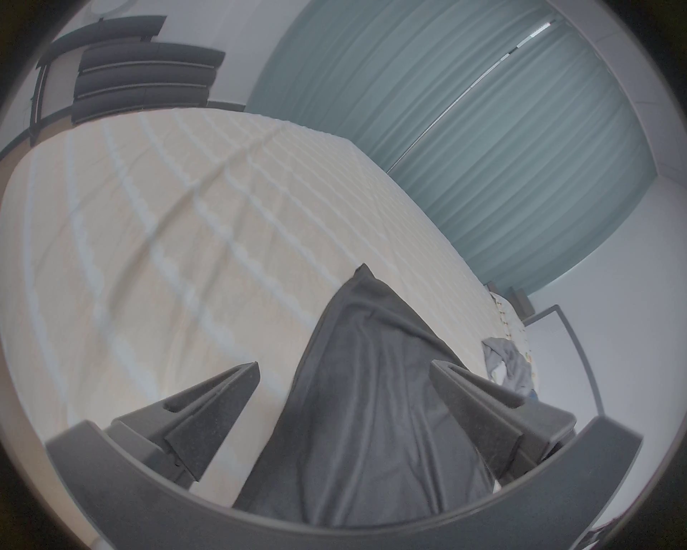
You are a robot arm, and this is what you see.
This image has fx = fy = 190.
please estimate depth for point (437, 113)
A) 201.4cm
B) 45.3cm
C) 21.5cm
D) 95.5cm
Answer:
D) 95.5cm
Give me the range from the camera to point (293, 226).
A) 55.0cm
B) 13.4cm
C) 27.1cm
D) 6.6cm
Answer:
C) 27.1cm
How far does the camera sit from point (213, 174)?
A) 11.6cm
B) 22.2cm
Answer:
B) 22.2cm
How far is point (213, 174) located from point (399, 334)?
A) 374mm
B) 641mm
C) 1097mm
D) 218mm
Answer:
A) 374mm
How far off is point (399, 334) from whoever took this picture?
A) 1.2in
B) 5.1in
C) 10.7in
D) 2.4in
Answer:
C) 10.7in
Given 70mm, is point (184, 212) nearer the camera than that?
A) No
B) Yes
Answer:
A) No
